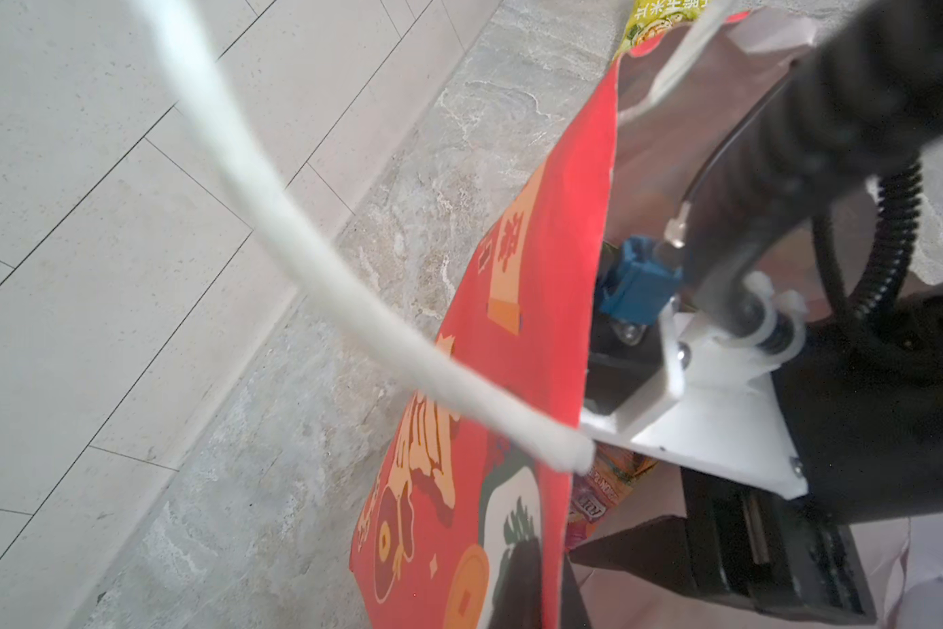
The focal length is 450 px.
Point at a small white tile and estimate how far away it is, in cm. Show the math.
Location: (39, 589)
Opposite edges: (6, 551), (84, 612)
Apparent size = √((84 − 6)² + (612 − 551)²) = 99 px
Physical size ≈ 8.3 cm
Distance from the camera = focal length × physical size / apparent size = 450 × 8.3 / 99 = 37.7 cm
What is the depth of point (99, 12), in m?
0.371
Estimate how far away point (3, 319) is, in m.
0.356
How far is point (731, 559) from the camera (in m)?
0.144
